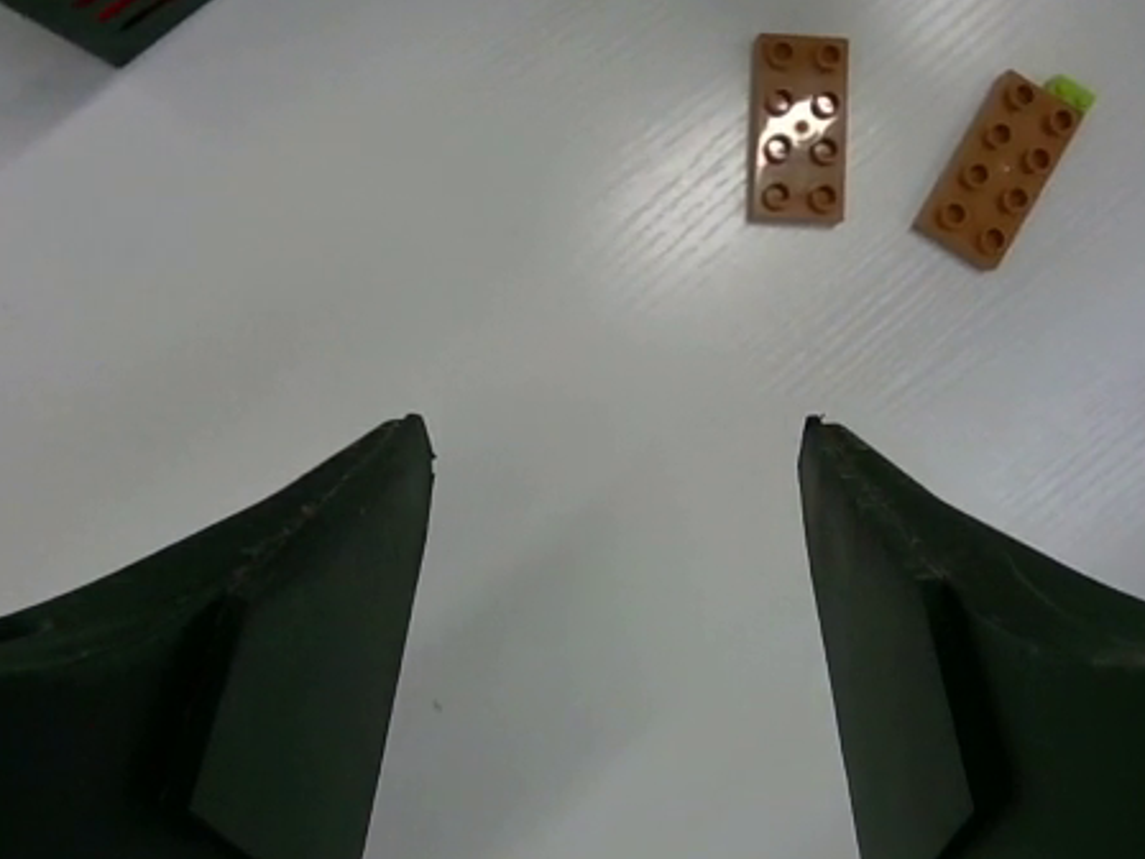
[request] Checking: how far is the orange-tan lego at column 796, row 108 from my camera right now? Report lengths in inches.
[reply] 13.5 in
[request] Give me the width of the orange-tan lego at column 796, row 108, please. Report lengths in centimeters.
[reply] 3.3 cm
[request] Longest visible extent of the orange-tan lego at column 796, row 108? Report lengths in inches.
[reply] 2.5 in
